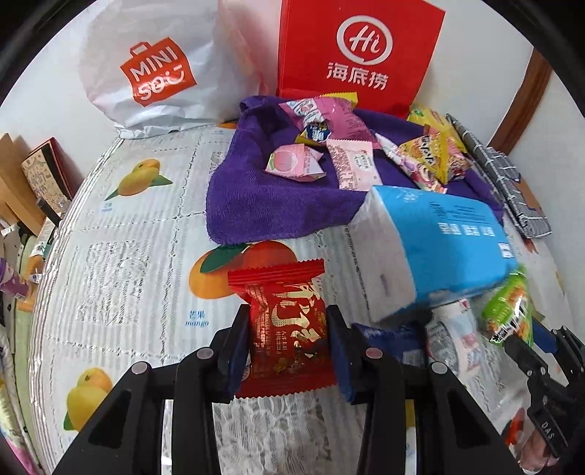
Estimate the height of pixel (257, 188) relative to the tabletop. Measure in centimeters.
It's 3.7 cm up.
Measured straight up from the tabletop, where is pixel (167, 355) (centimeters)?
Its height is 0.0 cm.
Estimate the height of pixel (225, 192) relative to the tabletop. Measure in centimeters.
It's 3.2 cm up.
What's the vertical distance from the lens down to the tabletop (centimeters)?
The camera is at 14.8 cm.
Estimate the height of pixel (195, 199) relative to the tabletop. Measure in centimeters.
It's 0.0 cm up.
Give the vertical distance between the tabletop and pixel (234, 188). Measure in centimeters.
Its height is 3.5 cm.
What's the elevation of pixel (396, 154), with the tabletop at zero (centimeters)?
It's 2.7 cm up.
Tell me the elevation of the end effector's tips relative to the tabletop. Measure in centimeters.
I'd estimate 1.9 cm.
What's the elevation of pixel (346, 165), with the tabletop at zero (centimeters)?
Its height is 2.0 cm.
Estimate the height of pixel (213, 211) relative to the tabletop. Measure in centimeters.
Its height is 2.2 cm.
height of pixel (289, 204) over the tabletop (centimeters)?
Its height is 2.9 cm.
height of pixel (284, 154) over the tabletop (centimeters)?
It's 3.1 cm up.
